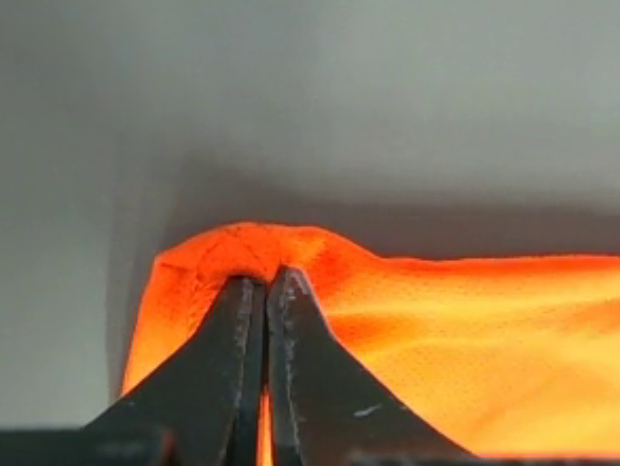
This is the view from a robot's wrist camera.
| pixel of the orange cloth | (274,251) |
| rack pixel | not in this picture |
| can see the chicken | no |
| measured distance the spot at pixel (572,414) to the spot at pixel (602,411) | 8 mm |
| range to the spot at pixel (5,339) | 160 mm |
